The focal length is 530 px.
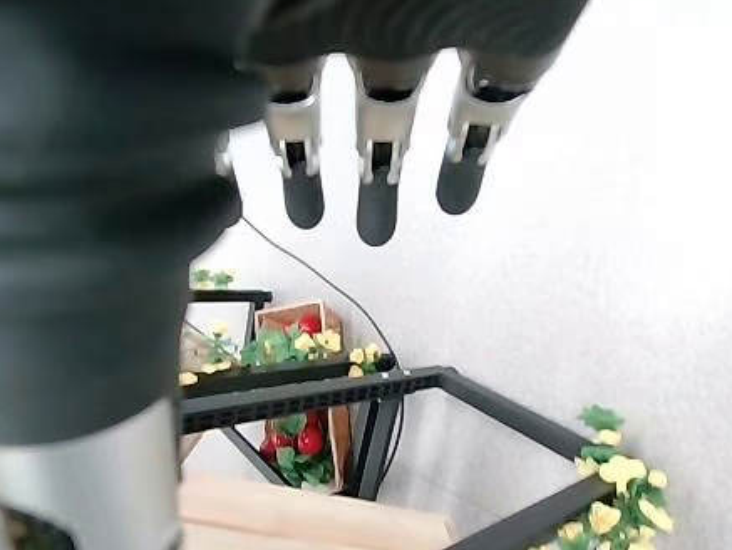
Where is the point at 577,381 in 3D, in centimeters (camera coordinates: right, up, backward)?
(27.5, -14.2, -71.2)

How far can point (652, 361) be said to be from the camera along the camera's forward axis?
65.5cm

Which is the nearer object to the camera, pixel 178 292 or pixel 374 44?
pixel 178 292

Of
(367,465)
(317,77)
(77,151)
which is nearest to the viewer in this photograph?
(77,151)

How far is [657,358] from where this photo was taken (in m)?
0.651

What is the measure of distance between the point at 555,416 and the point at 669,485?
0.149 meters

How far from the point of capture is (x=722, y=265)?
0.617 metres

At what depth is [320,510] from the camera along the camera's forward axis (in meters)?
0.489

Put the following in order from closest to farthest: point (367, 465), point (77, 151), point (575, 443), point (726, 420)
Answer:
point (77, 151), point (726, 420), point (575, 443), point (367, 465)

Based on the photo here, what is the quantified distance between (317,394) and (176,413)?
2.088 ft

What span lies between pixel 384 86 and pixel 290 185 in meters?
0.059

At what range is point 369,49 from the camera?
0.086 m

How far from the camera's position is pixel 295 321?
3.410 feet

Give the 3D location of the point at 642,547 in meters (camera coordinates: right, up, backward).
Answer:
(0.263, -0.261, -0.505)

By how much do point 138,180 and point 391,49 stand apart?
4.9 centimetres

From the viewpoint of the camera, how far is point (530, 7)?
84mm

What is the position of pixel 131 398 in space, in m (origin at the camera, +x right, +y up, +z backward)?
(-0.028, -0.014, -0.059)

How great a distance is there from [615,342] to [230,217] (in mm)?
705

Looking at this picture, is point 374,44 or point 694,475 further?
point 694,475

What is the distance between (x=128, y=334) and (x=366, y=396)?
2.309 feet

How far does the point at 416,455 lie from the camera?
2.953 feet

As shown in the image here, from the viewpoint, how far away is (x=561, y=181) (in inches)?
29.31

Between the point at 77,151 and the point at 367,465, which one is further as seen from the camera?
the point at 367,465
